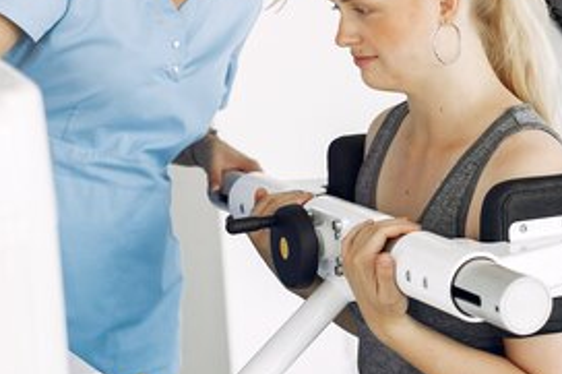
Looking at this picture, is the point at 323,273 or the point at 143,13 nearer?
the point at 323,273

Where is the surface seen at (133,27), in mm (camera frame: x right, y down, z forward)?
(-189, -204, 2161)

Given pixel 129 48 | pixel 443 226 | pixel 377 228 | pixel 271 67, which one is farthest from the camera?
pixel 271 67

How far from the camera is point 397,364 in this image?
1838 mm

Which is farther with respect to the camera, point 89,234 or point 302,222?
point 89,234

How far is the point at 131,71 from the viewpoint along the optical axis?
2167 millimetres

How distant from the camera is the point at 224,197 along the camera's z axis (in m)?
2.01

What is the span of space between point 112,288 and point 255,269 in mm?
1827

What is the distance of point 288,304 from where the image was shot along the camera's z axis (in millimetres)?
4047

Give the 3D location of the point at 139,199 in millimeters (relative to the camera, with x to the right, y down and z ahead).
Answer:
(-187, 16, 2229)

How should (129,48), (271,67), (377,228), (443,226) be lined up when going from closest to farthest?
(377,228) → (443,226) → (129,48) → (271,67)

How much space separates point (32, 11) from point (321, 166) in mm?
2050

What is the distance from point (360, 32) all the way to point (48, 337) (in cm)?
110

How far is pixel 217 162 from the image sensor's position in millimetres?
2198

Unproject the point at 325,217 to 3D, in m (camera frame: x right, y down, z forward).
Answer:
(0.04, 0.03, 1.54)

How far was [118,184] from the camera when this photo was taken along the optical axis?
86.9 inches

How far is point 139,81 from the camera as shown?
85.7 inches

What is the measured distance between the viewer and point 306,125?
13.3 feet

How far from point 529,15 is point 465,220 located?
30 cm

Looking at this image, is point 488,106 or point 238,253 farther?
point 238,253

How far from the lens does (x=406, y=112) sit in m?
2.05

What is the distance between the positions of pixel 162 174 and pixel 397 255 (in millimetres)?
981

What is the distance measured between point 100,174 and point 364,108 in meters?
1.99
